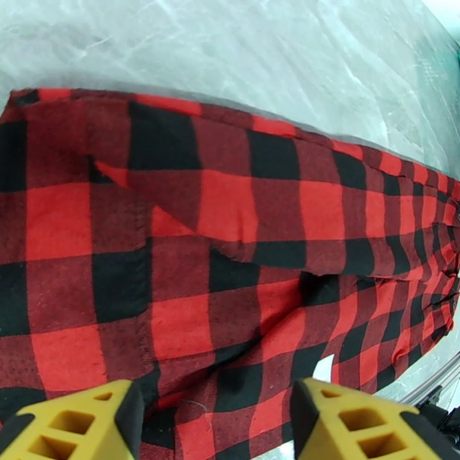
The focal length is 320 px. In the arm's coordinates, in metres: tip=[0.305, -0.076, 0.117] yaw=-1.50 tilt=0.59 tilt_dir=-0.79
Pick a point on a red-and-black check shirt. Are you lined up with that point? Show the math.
Red-and-black check shirt: pixel (193, 250)
Spot straight below the gripper: (142, 304)
Error right in the image ~ 0.034 m
Error up in the image ~ 0.030 m
Image right, in the arm's axes = (cos(yaw), sin(yaw)) = (cos(-1.50), sin(-1.50)) = (0.071, -0.997)
Image up, in the arm's axes = (-sin(yaw), cos(yaw)) = (0.997, 0.071)
Move = error right * image right + error up * image up = 0.034 * (0.071, -0.997) + 0.030 * (0.997, 0.071) = (0.032, -0.032) m
Target = tip + move = (0.305, -0.076) + (0.032, -0.032) = (0.337, -0.108) m
Distance to move = sqrt(0.032**2 + (-0.032)**2) = 0.045 m
Lined up (within 0.02 m)? 0.045 >= 0.02, so no
